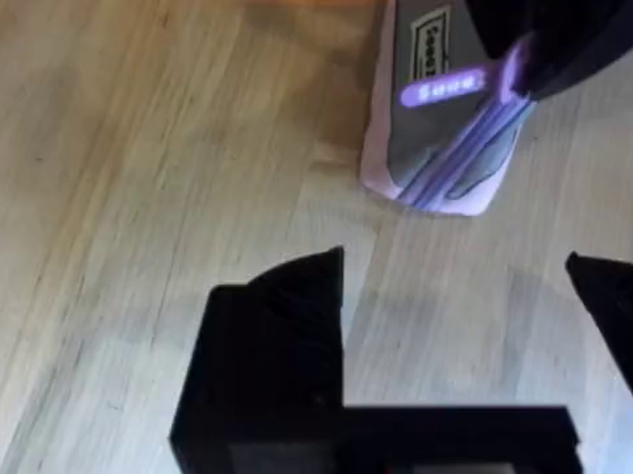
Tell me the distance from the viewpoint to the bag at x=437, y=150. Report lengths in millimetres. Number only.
202
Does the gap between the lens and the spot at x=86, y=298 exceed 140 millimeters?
yes
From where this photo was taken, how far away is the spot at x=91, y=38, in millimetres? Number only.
271
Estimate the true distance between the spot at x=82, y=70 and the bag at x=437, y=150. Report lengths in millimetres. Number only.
196
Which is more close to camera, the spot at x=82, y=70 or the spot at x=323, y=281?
spot at x=323, y=281
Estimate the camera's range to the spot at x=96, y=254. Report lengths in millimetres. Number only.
250
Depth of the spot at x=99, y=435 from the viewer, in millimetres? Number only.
234
